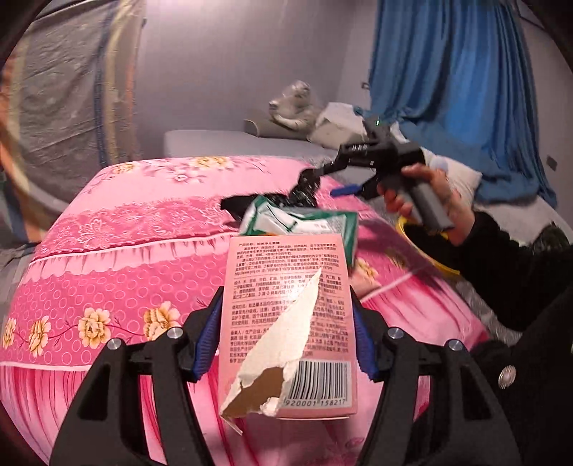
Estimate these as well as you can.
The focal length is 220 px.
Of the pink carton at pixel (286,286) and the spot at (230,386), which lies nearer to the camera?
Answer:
The spot at (230,386).
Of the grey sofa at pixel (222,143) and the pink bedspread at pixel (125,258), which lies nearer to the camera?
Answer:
The pink bedspread.
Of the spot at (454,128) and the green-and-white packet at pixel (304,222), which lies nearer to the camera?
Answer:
The green-and-white packet at pixel (304,222).
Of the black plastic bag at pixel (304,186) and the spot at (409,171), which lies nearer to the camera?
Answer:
The spot at (409,171).
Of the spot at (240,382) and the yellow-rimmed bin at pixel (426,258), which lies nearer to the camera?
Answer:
The spot at (240,382).
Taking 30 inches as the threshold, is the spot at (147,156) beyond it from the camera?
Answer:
Yes.
